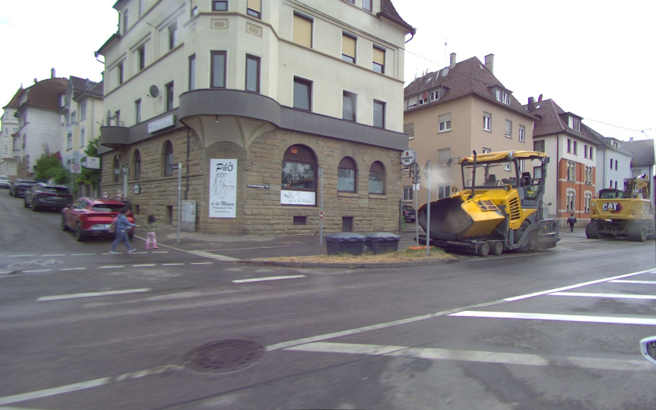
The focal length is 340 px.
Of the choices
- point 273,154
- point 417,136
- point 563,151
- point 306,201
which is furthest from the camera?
point 563,151

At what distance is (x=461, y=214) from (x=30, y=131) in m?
63.0

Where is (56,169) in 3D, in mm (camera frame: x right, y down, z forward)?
(-28485, -3749, 34937)

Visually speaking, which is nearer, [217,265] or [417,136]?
[217,265]

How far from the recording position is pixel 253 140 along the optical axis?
15.5 meters

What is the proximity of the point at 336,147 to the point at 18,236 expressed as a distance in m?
13.6

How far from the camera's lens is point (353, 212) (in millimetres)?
18921

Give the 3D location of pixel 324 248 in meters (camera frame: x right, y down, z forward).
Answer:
(-0.22, 1.38, 11.67)

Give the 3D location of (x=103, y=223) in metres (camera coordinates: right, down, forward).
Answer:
(-8.20, 0.57, 12.14)

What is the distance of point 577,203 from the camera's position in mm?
39020

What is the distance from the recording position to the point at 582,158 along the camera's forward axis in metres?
39.9

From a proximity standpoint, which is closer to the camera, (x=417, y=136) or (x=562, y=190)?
(x=417, y=136)

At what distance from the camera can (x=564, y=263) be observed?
9.64m

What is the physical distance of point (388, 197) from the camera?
20.7 meters

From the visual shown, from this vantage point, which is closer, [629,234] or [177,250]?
[177,250]

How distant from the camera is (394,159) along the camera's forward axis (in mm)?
20938

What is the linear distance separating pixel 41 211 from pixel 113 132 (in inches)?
228

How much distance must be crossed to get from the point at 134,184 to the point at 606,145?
5472cm

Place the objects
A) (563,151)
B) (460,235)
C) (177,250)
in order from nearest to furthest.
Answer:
(177,250), (460,235), (563,151)

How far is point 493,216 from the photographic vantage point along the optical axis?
11.9 metres

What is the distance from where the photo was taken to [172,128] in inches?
682

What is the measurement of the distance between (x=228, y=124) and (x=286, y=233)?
18.1 feet

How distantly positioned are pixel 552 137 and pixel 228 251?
3857 centimetres
